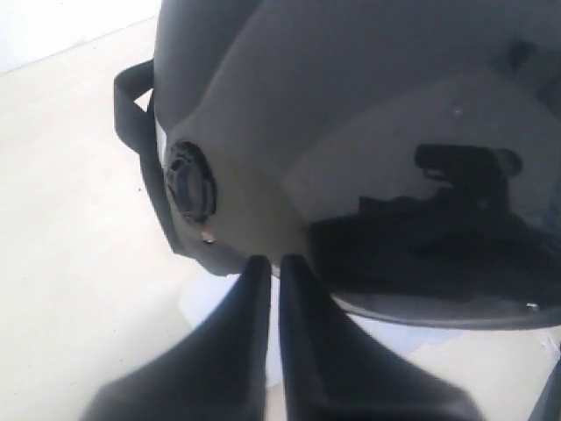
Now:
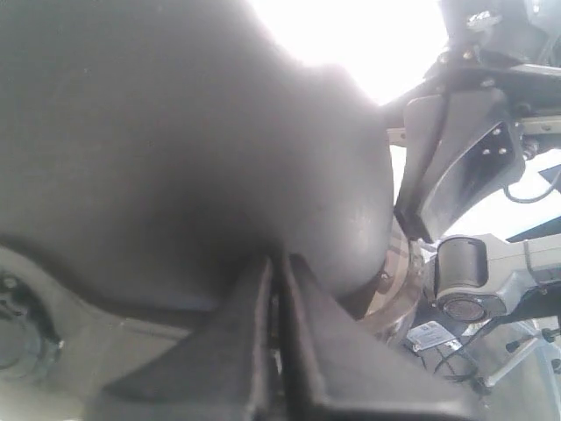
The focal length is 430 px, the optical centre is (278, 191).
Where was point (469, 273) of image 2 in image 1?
out of view
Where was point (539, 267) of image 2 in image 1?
out of view
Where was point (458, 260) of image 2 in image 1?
out of view
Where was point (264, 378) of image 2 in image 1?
on the gripper
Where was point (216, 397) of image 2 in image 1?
on the gripper
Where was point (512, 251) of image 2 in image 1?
out of view
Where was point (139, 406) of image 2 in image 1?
on the gripper
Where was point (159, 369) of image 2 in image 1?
on the gripper
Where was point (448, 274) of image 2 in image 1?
out of view
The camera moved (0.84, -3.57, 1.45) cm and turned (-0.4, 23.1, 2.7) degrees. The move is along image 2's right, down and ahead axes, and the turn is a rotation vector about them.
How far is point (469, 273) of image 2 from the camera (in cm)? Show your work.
In image 1: out of view, so can't triangulate
Estimated depth ≈ 47.9 cm
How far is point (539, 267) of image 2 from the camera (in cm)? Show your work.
In image 1: out of view, so can't triangulate
Estimated depth ≈ 44.7 cm
